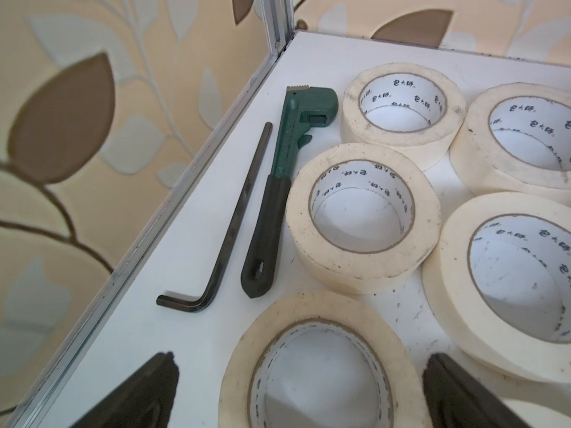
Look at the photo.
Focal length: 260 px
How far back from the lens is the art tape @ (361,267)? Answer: 17.5 cm
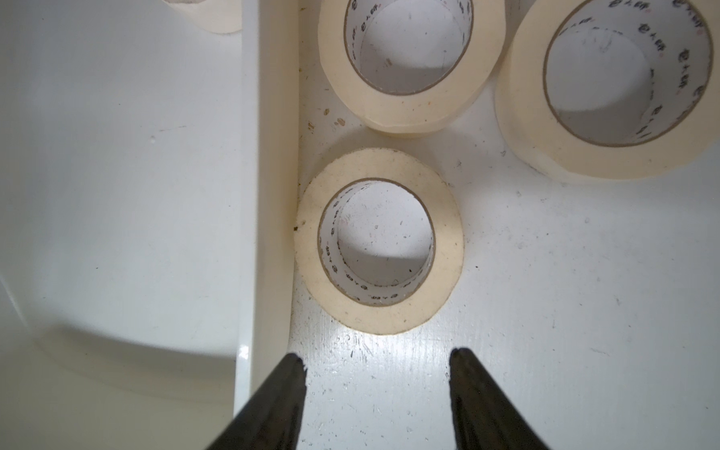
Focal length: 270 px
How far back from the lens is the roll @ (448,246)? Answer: 17.1 cm
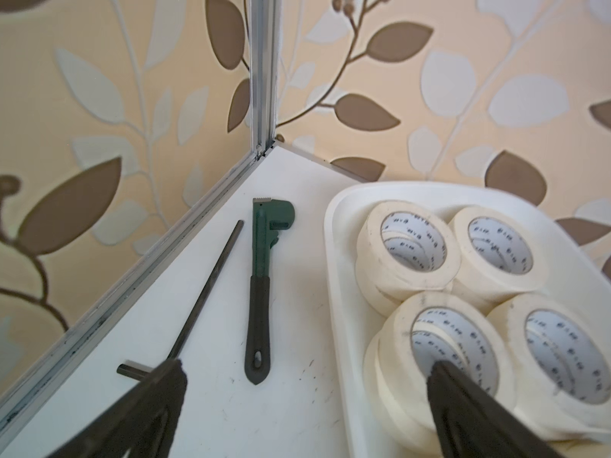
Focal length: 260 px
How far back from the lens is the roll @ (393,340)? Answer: 22.3 cm
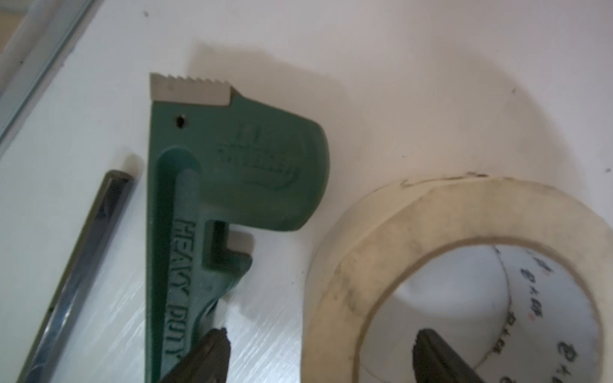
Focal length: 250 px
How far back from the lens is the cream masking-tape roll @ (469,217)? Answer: 6.9 cm
